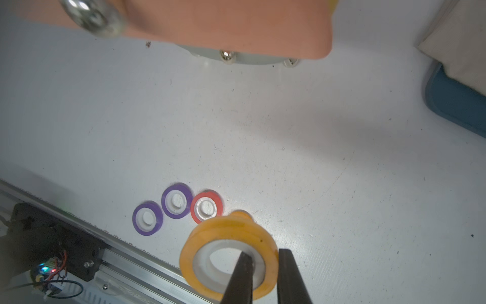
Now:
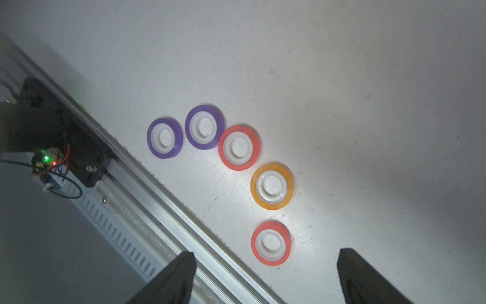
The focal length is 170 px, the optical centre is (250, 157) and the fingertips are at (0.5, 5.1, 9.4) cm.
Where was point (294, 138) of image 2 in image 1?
[244, 189]
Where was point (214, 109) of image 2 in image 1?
[181, 185]
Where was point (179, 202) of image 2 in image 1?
[170, 266]
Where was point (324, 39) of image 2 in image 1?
[244, 119]
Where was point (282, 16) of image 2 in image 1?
[213, 111]
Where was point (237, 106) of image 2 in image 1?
[197, 178]
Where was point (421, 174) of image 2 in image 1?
[331, 188]
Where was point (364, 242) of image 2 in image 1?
[313, 247]
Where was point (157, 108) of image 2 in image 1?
[136, 197]
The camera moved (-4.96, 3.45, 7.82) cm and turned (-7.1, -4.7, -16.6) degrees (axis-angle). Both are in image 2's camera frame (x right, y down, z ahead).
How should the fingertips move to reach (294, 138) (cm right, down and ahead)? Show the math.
In image 1: (244, 189)
Lens distortion: small
With the camera's turn undone = (244, 189) rotated by (7.1, 4.7, 16.6) degrees = (252, 167)
Disparity in x = 252 - 294 = -42 px
Pixels from centre = 252 - 250 = 2 px
Depth = (focal length * move right - pixels from centre * move ahead) / disparity = (170 * (-4.96) - 2 * 7.82) / (-42) = (-843.2 - 15.64) / (-42) = -858.84 / (-42) = 20.4 cm
Right of the camera ≈ 5.3 cm
Down from the camera ≈ -2.1 cm
Offset = (right, down, depth) - fingertips = (5.3, -2.1, 20.4) - (0.5, 5.1, 9.4) = (4.8, -7.2, 11.0) cm
Between the fingers? no
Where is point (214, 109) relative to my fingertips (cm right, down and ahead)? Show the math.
In image 1: (181, 185)
Lens distortion: small, but non-square pixels can throw off triangulation
Depth by eye ≈ 22.2 cm
Right of the camera ≈ -4.7 cm
Down from the camera ≈ -5.9 cm
Offset = (right, down, depth) - fingertips = (-4.7, -5.9, 22.2) - (0.5, 5.1, 9.4) = (-5.2, -11.0, 12.8) cm
Between the fingers? no
